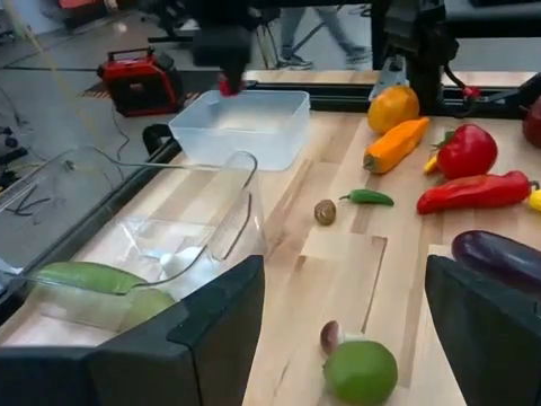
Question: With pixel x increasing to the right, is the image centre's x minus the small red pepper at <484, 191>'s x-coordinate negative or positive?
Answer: Negative

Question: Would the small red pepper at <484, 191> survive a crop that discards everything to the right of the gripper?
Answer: No

